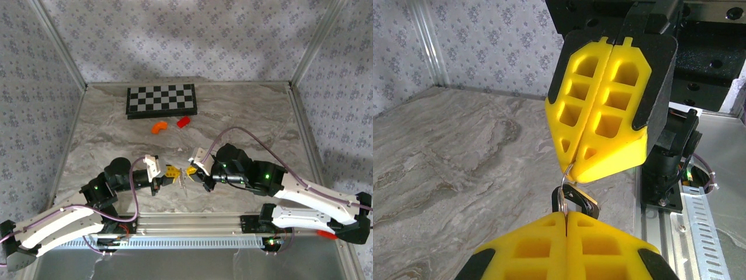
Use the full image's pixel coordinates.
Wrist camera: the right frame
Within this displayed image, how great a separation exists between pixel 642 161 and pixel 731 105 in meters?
0.720

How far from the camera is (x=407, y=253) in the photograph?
13.15 inches

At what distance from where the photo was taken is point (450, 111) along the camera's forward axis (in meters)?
0.670

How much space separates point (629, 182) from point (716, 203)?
6.14 inches

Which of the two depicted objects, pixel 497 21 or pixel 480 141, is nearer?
pixel 480 141

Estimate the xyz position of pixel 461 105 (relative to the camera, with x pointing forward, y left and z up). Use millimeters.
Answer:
(701, 311, 108)

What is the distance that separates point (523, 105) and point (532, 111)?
48mm

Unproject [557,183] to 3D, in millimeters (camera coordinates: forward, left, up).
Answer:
(449, 10, -84)

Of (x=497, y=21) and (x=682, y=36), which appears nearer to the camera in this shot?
(x=682, y=36)

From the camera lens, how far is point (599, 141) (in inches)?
3.90

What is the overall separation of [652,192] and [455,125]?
51.0 cm

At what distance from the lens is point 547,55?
0.728 metres

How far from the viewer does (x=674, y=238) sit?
14.07 inches

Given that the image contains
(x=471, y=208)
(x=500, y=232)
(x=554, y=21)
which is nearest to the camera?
(x=554, y=21)

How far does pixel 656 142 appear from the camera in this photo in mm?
392

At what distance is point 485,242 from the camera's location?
0.349 m

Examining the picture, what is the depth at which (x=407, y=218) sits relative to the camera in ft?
1.248
